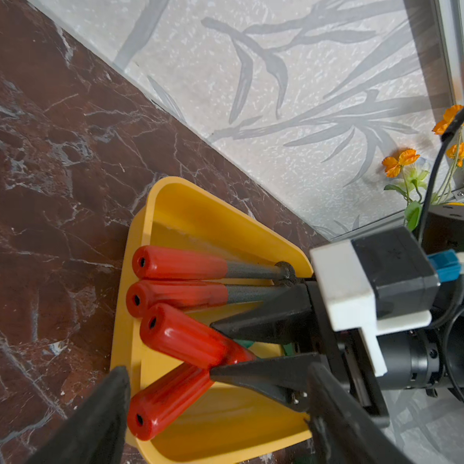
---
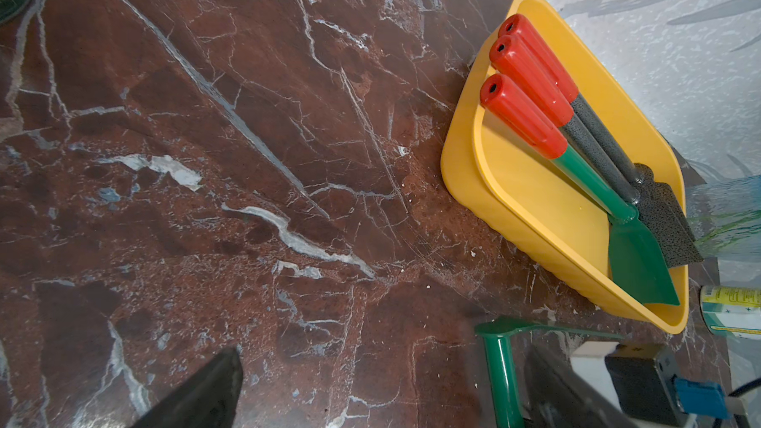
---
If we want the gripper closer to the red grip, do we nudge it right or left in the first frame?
Left.
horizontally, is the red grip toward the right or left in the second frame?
Right.
